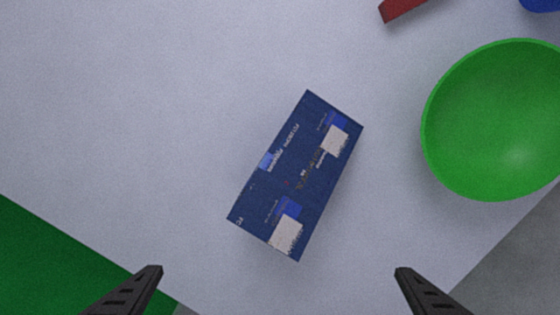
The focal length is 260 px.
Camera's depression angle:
78°
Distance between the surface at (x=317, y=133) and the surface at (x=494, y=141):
0.177 metres
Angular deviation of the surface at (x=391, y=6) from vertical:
90°
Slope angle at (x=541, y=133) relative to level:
50°
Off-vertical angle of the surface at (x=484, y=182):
36°
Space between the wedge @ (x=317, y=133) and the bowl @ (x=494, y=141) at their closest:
0.050 metres
